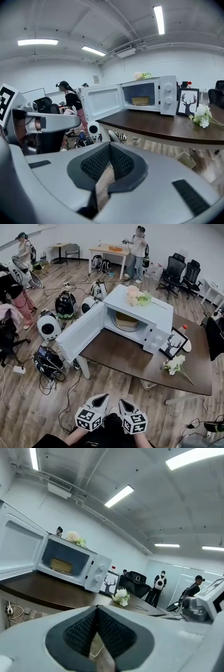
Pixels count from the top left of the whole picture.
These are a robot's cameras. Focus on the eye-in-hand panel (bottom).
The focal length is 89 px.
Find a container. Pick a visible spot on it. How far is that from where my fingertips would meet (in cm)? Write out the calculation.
Where the fingertips would meet: pixel (105, 602), depth ≈ 11.0 cm
Container: pixel (60, 567), depth ≈ 58.0 cm
Forward = object depth - fingertip depth = 58.0 - 11.0 = 47.0 cm
Right of the fingertips ≈ -26.7 cm
Down from the fingertips ≈ -1.7 cm
Distance = √(forward² + right² + down²) = √(47.0² + (-26.7)² + (-1.7)²) = 54.1 cm
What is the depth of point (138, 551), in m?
4.940
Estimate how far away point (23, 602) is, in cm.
25.8
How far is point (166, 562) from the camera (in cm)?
427.2
